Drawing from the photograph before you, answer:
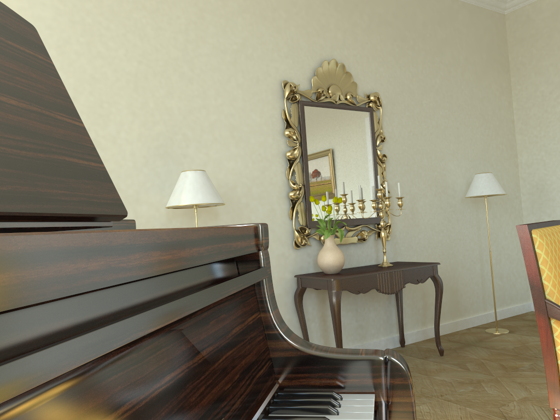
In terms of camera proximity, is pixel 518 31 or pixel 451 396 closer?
pixel 451 396

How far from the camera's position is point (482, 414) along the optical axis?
2781mm

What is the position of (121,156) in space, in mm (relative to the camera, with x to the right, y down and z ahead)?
(-1047, -352, 3197)

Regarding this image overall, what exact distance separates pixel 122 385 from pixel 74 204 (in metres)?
0.17

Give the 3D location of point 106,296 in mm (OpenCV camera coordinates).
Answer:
(-173, 86, 483)

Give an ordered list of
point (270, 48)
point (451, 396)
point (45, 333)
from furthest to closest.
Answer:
point (270, 48) > point (451, 396) > point (45, 333)

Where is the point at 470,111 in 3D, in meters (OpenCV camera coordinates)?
(2.06, -1.06, 5.25)

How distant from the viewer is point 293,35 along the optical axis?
13.2ft

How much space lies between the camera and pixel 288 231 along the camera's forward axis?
3871mm

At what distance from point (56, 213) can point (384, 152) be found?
4273mm

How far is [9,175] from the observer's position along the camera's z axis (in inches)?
15.8

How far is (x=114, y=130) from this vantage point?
3185 millimetres

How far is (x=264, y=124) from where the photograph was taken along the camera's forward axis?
382 cm

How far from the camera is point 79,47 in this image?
10.2 feet

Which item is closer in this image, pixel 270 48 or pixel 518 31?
pixel 270 48

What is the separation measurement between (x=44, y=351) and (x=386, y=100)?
456 centimetres

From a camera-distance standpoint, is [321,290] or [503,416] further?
[321,290]

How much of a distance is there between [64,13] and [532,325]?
16.1 ft

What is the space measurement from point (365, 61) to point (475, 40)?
175 centimetres

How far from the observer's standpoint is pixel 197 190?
118 inches

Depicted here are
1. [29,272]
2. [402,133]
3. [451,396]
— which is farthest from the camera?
[402,133]

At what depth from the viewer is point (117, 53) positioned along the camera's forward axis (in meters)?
3.23

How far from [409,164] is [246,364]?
13.8 feet
